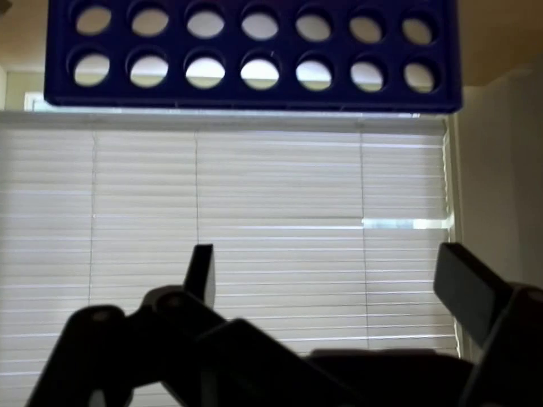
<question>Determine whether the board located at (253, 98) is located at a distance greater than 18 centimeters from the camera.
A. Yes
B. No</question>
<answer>A</answer>
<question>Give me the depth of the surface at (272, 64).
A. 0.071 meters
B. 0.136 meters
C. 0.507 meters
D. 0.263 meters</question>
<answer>D</answer>
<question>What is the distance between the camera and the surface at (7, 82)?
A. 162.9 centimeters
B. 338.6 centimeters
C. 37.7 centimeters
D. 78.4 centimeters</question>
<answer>D</answer>
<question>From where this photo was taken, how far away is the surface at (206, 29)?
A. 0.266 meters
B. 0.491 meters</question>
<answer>A</answer>
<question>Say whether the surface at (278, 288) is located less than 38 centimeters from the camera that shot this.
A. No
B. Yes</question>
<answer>A</answer>
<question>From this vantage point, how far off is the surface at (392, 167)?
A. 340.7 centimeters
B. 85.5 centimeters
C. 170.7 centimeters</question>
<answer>B</answer>
